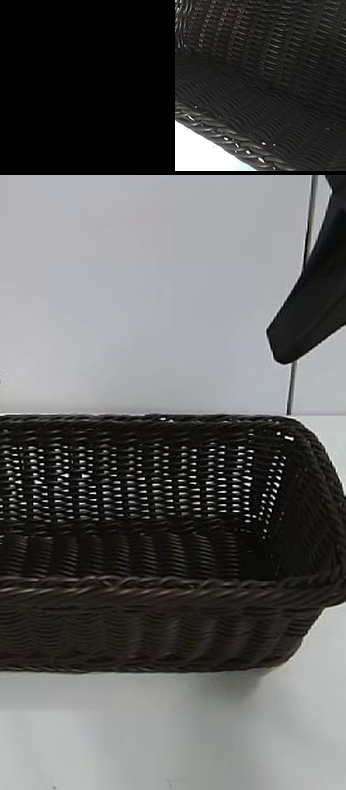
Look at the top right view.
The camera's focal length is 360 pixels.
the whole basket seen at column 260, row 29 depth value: 361 millimetres
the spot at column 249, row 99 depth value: 319 millimetres
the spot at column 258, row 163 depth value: 243 millimetres
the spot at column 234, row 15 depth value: 375 millimetres
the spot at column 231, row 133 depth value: 259 millimetres
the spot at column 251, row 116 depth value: 289 millimetres
